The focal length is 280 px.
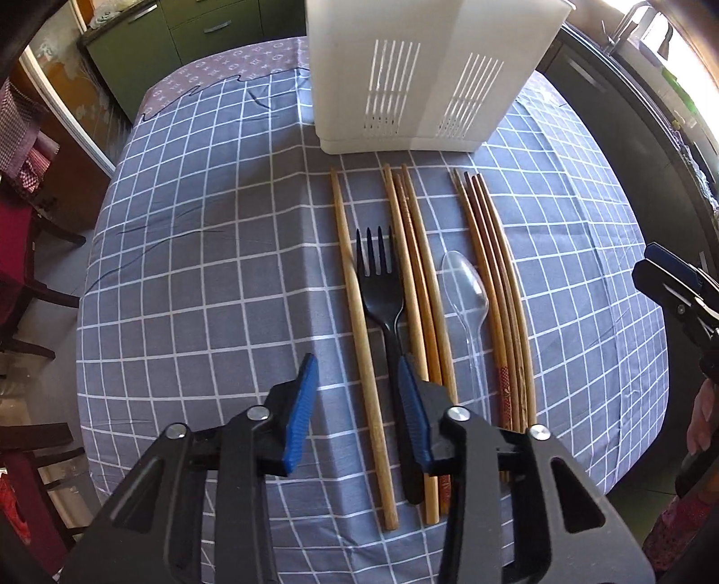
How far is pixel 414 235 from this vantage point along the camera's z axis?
6.76 inches

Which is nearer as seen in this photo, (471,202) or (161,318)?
(161,318)

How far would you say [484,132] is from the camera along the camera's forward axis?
16.9cm

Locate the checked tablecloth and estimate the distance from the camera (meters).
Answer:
(202, 269), 0.158 meters

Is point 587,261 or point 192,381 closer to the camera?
point 192,381

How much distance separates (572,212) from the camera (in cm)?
19.3

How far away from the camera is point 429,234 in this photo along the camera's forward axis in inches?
6.84

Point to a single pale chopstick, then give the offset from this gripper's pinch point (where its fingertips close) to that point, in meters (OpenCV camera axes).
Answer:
(346, 251), offset (-0.006, -0.060, 0.033)

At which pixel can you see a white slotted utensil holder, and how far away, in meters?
(404, 81), 0.121 meters

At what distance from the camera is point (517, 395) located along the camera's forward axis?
0.149 metres

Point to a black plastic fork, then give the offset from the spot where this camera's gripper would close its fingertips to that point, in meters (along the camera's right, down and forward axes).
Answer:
(380, 287), offset (0.014, -0.039, 0.031)

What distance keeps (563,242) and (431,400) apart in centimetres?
20.0

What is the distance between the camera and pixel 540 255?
17.8cm

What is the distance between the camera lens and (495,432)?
0.206 ft

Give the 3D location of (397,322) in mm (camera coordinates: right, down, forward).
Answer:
(23, 16, 158)

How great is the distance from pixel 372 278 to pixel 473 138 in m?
0.138

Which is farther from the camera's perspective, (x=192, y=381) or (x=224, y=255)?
(x=224, y=255)

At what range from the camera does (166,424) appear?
132mm

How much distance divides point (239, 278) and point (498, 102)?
207mm

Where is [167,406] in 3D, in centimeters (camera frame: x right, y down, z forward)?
(-12.1, 7.2, 13.5)

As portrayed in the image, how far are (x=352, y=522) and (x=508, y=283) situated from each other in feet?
0.601

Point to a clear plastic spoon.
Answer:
[465,287]
